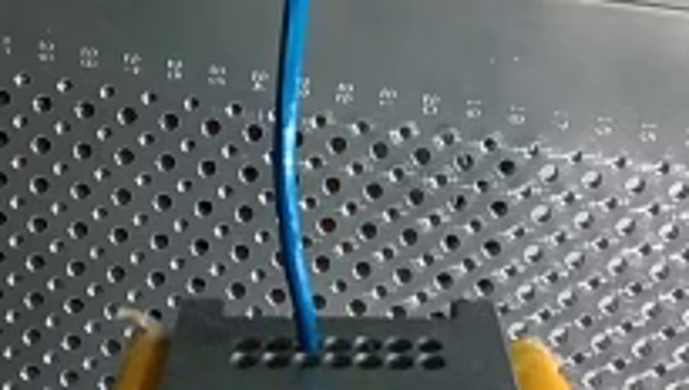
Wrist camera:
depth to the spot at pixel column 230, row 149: 0.48 m.
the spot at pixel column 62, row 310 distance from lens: 0.50 m.
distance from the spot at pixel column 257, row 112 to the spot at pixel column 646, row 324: 0.21 m.
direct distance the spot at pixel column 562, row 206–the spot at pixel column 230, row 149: 0.16 m.
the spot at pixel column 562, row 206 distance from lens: 0.48 m.
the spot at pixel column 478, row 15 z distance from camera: 0.45 m.
